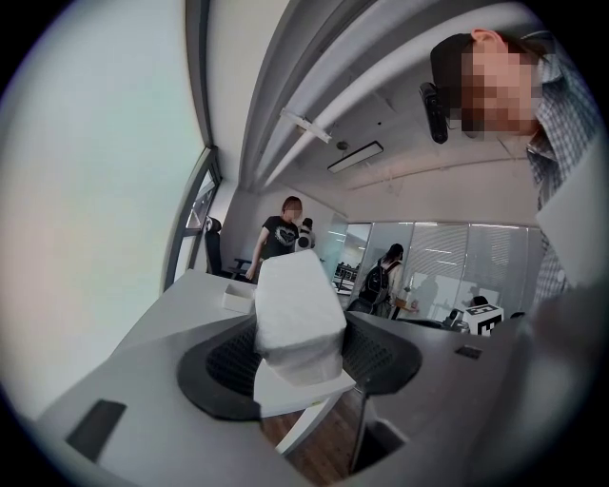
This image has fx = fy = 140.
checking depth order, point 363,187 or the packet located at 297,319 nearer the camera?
The packet located at 297,319
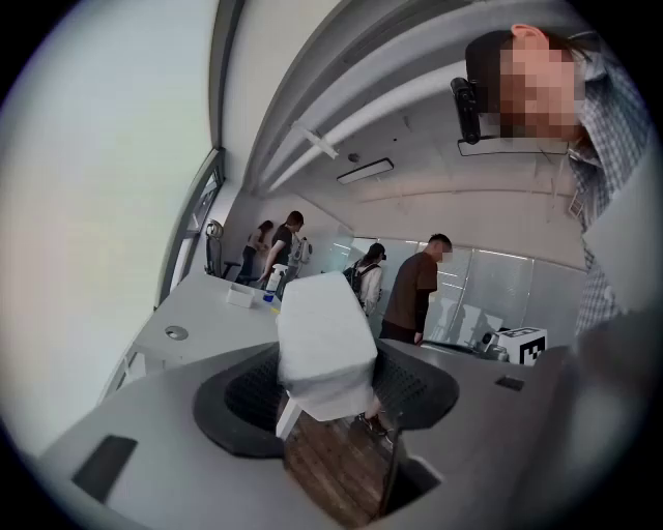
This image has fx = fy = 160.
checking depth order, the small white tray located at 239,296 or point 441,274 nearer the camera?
The small white tray located at 239,296
